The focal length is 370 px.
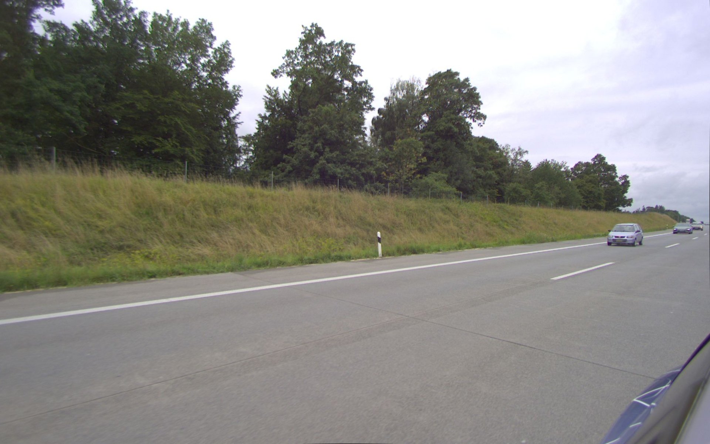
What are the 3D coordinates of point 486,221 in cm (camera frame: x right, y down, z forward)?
(1227, 30, 3318)

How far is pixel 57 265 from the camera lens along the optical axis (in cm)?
906

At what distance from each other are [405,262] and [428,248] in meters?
6.31

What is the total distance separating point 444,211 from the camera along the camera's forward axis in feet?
97.9

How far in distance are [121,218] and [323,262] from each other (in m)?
8.02

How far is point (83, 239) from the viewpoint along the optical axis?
41.5 ft

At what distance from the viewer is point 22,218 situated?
12214 millimetres

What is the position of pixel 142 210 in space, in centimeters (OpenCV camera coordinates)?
(-864, -29, 1528)

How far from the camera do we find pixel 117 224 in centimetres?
1376

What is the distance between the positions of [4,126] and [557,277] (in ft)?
112

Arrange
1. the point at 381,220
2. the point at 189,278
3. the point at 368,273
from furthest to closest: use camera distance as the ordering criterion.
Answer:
the point at 381,220 → the point at 368,273 → the point at 189,278

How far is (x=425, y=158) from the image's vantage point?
41750mm

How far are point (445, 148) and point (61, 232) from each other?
1664 inches

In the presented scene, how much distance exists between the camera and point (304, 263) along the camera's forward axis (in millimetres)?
12979

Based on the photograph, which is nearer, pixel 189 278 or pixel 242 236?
pixel 189 278

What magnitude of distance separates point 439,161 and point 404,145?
10.1 meters

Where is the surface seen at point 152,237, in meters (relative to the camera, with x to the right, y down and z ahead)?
(-7.67, 0.75, 14.22)

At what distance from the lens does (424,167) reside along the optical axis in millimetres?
47699

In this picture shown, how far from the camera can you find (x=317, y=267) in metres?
11.6

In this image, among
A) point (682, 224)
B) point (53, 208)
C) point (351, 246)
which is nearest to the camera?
point (53, 208)

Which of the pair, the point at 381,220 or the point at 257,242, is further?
the point at 381,220

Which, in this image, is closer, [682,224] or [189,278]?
[189,278]

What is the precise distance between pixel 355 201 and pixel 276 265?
12422 mm
